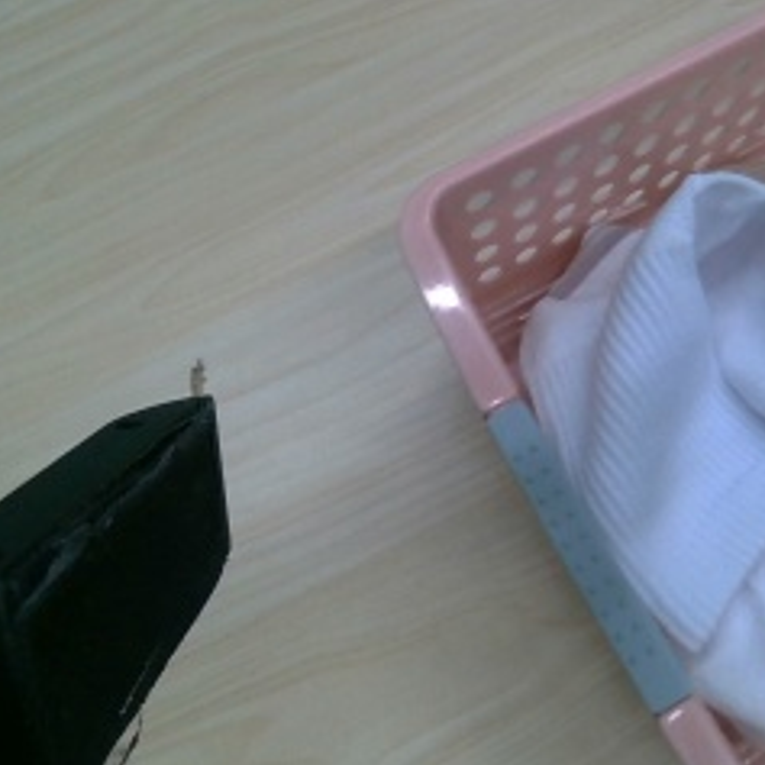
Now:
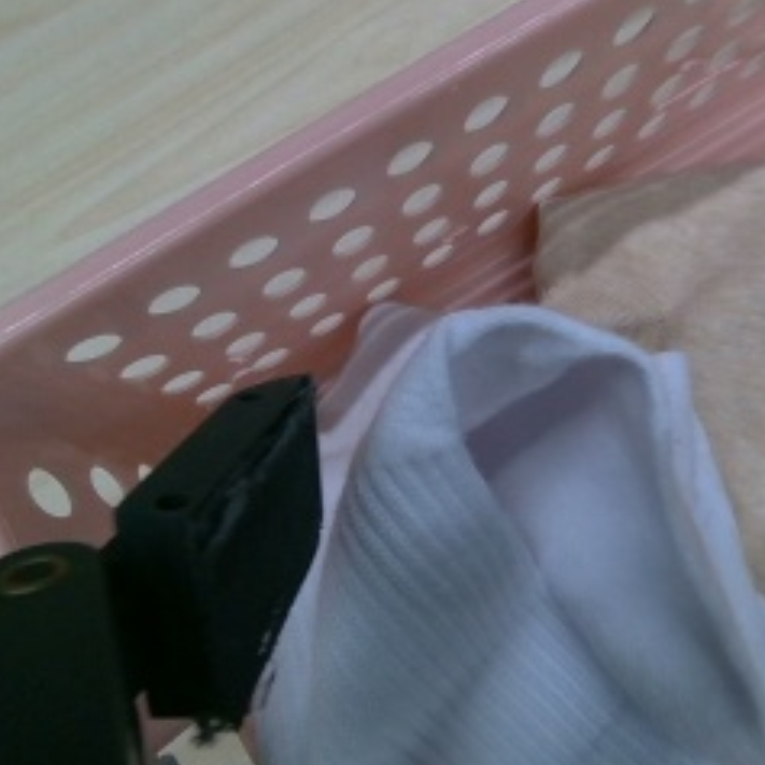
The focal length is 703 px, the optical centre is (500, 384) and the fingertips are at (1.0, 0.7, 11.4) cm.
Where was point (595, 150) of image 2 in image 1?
[736, 136]
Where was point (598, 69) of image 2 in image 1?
[754, 74]
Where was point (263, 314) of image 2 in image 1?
[545, 210]
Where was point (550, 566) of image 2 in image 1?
[725, 356]
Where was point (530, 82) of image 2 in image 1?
[721, 75]
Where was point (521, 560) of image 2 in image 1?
[708, 351]
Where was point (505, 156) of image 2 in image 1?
[692, 125]
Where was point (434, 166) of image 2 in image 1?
[661, 121]
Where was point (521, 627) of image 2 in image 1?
[705, 394]
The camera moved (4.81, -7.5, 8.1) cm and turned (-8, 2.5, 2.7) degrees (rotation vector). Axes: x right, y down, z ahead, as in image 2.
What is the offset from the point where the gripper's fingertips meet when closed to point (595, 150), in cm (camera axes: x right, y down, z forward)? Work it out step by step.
Same point in image 1: (736, 136)
Lens distortion: small
With the camera's turn undone = (736, 136) rotated by (8, -2.5, -2.7) degrees = (701, 13)
Disparity in y = 13 - 150 = -137 px
Pixels from centre = 13 - 384 = -371 px
Depth = (focal length · move down - pixels from centre · move ahead) / disparity = (703 · (-7.5) - (-371) · 8.1) / (-137) = (-5272.5 - (-3005.1)) / (-137) = -2267.4 / (-137) = 16.6 cm
Right of the camera = (x - centre x) · depth / focal length = (595 - 500) · 16.6 / 703 = 2.2 cm
Down from the camera = (y - centre y) · depth / focal length = (150 - 384) · 16.6 / 703 = -5.5 cm
Offset = (right, down, depth) - fingertips = (2.2, -5.5, 16.6) - (1.0, 0.7, 11.4) = (1.2, -6.2, 5.2) cm
Between the fingers? no
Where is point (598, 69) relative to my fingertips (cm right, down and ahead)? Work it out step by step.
Same point in image 1: (754, 74)
Lens distortion: small
With the camera's turn undone = (754, 74) rotated by (8, -2.5, -2.7) degrees = (720, -58)
Disparity in y = -58 - 69 = -127 px
Pixels from centre = -58 - 384 = -442 px
Depth = (focal length · move down - pixels from centre · move ahead) / disparity = (703 · (-7.5) - (-442) · 8.1) / (-127) = (-5272.5 - (-3580.2)) / (-127) = -1692.3 / (-127) = 13.3 cm
Right of the camera = (x - centre x) · depth / focal length = (598 - 500) · 13.3 / 703 = 1.9 cm
Down from the camera = (y - centre y) · depth / focal length = (69 - 384) · 13.3 / 703 = -6.0 cm
Offset = (right, down, depth) - fingertips = (1.9, -6.0, 13.3) - (1.0, 0.7, 11.4) = (0.9, -6.7, 1.9) cm
Between the fingers? no
